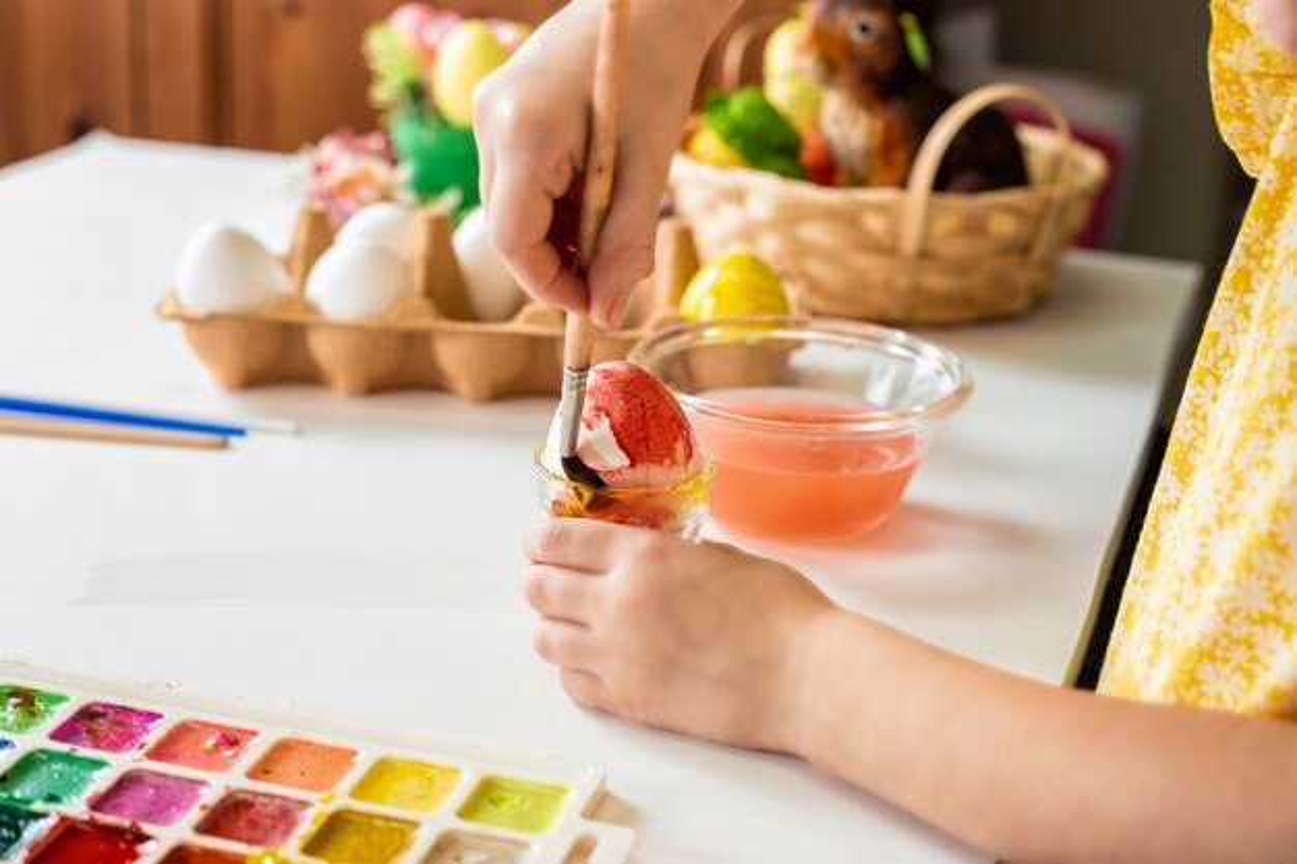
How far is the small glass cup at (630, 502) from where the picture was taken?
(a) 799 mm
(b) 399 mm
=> (a)
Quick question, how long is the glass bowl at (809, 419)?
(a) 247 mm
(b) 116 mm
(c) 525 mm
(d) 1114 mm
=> (b)
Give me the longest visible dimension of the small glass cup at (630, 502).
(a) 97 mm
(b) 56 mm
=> (b)
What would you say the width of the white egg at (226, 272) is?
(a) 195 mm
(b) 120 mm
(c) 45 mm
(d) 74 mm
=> (c)
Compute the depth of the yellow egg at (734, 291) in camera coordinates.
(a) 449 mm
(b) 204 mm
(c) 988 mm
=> (c)
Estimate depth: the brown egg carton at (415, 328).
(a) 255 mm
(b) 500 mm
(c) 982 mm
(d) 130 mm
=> (c)
